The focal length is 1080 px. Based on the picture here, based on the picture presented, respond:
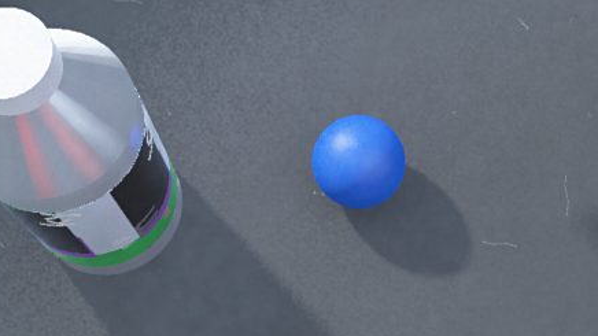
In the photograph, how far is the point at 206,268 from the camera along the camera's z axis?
18.43 inches

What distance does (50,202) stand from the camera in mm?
371

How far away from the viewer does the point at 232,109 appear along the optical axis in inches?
19.35

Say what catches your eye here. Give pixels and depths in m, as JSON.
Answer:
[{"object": "ball", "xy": [358, 162], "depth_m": 0.440}, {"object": "bottle", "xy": [62, 141], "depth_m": 0.355}]

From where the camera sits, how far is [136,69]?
50.0 centimetres

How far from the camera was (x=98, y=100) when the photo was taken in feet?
1.185

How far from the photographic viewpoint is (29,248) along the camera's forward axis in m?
0.475
